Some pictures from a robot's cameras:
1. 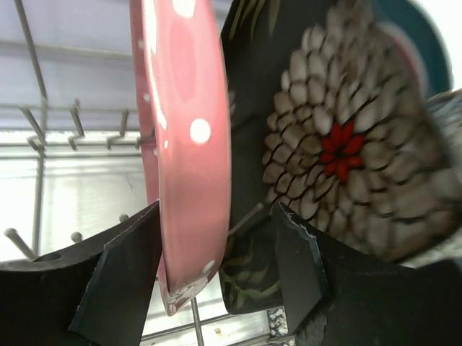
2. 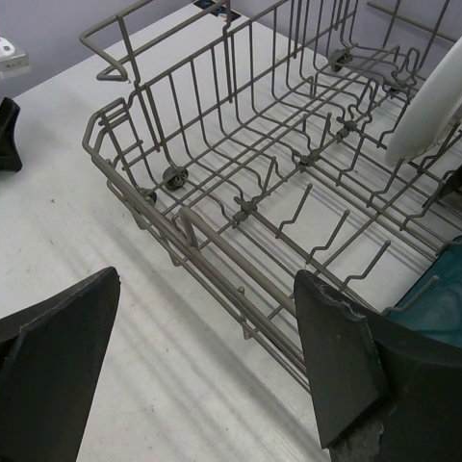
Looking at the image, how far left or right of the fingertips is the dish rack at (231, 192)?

right: 17 millimetres

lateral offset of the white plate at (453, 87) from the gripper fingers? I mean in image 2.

right: 198 millimetres

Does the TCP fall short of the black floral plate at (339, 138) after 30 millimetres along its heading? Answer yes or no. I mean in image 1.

no

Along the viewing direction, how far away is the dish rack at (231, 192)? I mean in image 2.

roughly 484 millimetres

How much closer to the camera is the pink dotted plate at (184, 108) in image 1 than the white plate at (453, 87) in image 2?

228 millimetres

